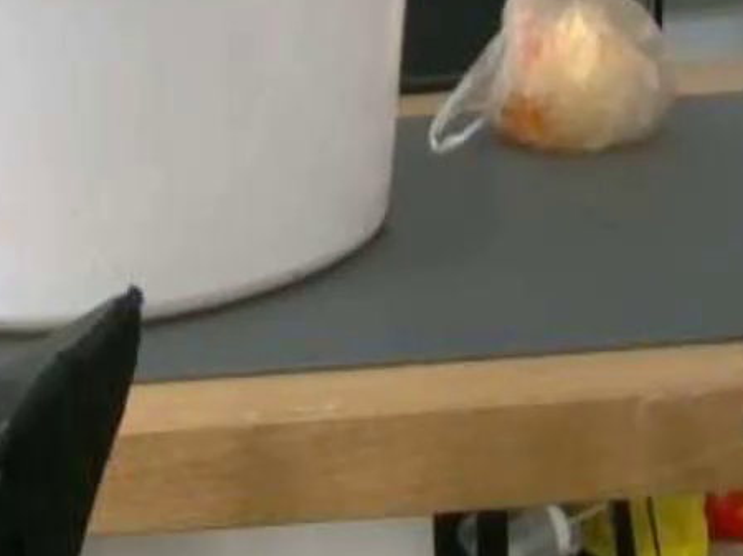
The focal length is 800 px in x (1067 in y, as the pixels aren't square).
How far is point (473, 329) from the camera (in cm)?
23.9
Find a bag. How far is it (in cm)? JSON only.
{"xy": [575, 80], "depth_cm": 41.2}
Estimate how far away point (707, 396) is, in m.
0.201
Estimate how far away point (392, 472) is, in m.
0.209
